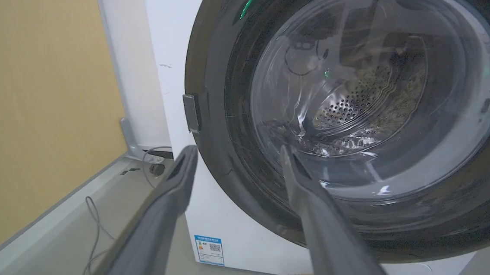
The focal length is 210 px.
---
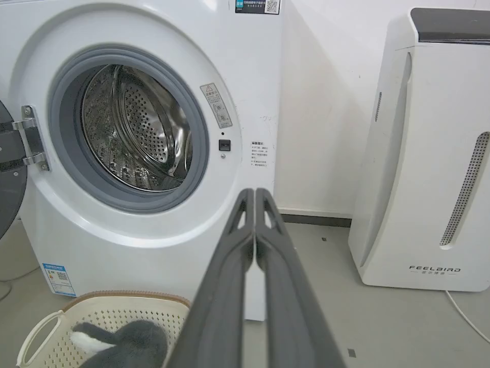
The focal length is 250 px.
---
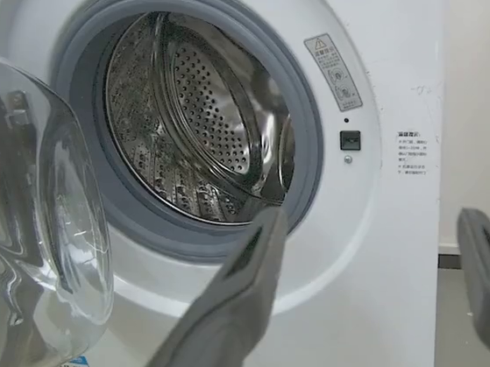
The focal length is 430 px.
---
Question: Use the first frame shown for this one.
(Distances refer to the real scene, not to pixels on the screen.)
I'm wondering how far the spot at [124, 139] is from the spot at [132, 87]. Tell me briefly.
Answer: 9.8 in or so.

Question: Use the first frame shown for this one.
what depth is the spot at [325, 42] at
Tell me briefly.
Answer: Approximately 12.0 in.

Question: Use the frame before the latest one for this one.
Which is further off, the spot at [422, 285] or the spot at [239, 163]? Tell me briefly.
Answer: The spot at [422, 285], by depth.

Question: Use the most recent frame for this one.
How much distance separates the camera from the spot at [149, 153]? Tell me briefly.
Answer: Roughly 34.9 in from the viewpoint.

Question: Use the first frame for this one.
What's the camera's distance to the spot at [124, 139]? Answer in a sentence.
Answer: I'd say 39.2 in.

